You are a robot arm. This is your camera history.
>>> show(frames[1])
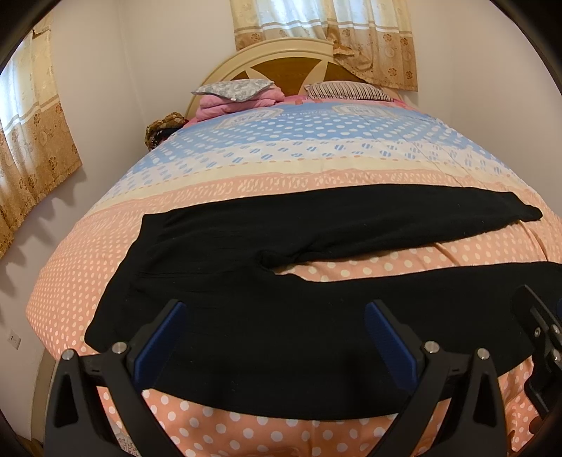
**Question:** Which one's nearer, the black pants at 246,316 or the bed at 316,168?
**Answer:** black pants

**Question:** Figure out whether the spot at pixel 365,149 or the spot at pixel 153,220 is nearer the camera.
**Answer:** spot at pixel 153,220

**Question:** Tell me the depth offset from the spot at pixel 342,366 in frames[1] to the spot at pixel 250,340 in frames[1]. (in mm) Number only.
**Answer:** 28

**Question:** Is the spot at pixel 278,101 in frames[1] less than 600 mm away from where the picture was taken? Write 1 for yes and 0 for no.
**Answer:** 0

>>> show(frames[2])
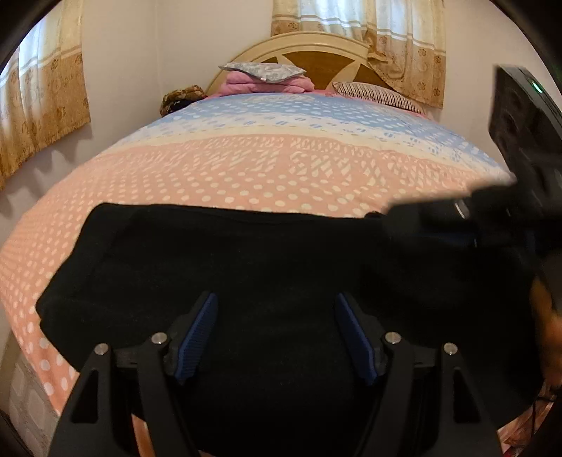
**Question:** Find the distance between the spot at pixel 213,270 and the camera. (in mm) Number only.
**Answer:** 119

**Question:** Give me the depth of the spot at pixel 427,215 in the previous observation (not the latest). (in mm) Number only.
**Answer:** 233

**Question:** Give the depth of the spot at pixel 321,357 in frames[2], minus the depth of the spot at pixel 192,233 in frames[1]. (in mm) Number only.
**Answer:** -205

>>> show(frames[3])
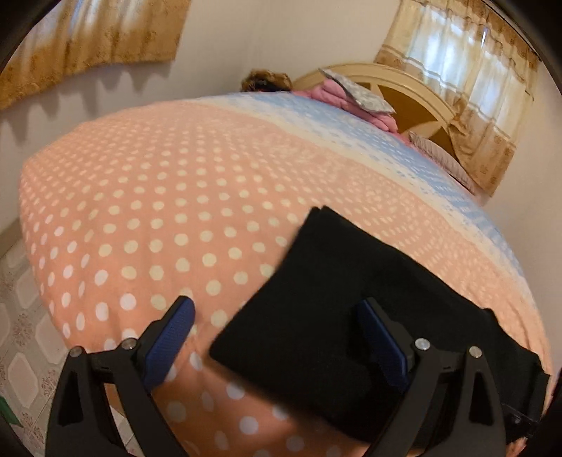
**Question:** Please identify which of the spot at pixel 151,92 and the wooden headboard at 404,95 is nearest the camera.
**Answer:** spot at pixel 151,92

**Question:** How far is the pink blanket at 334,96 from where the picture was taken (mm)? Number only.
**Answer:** 1007

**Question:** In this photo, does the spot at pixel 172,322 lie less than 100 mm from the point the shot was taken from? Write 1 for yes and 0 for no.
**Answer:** 1

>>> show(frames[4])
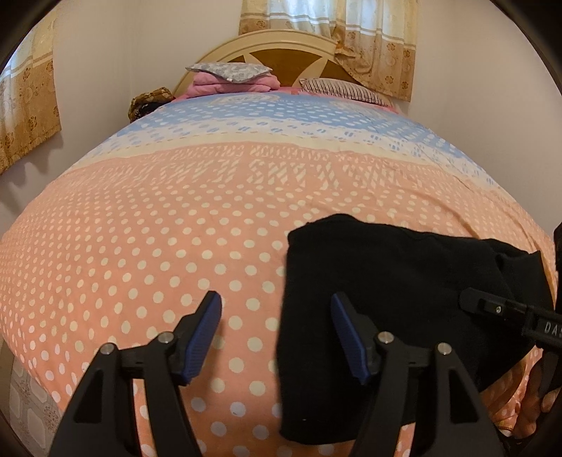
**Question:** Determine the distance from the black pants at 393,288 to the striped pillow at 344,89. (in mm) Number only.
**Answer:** 1523

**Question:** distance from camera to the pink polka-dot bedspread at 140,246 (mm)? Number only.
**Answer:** 171

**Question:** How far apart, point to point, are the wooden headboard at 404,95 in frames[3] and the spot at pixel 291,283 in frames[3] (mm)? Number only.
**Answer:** 1770

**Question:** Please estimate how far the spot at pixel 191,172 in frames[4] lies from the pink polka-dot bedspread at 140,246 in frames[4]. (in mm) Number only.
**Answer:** 146

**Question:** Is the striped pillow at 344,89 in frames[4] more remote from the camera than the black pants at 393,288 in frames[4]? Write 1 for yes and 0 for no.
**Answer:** 1

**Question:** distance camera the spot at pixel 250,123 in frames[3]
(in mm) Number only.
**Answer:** 320

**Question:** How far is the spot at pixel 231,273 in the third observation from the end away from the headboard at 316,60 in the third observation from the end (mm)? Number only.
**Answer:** 1736

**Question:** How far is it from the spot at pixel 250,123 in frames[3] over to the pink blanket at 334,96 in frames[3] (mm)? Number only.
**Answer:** 1012

